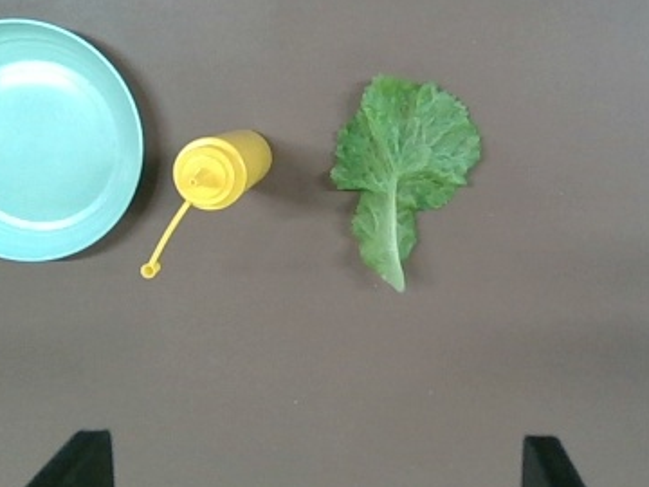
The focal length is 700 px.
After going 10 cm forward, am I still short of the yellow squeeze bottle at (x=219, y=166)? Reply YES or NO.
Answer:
YES
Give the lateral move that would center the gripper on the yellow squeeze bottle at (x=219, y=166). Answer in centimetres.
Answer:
left by 8 cm
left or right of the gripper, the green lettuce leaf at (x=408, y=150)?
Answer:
right
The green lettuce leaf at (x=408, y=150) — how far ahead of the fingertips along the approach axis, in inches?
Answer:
16 in
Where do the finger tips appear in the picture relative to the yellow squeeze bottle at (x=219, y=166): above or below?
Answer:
below
